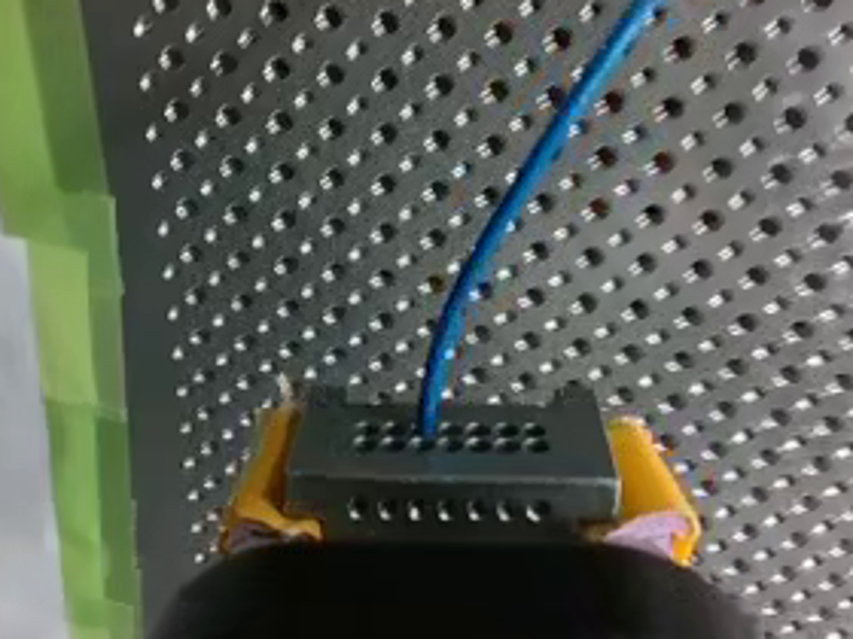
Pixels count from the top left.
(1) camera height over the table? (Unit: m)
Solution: about 0.321 metres
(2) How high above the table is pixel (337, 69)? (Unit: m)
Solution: about 0.000 metres
